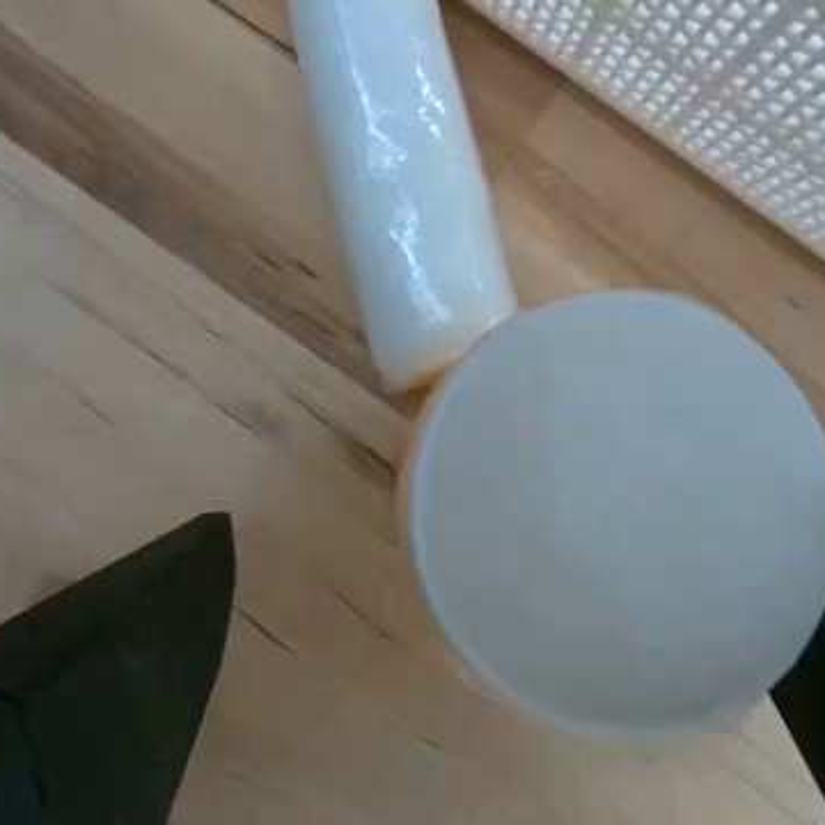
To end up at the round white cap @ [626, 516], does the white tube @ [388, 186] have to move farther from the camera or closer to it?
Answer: closer
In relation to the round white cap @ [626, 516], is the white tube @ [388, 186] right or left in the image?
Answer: left
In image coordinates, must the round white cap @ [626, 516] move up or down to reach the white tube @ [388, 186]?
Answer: up
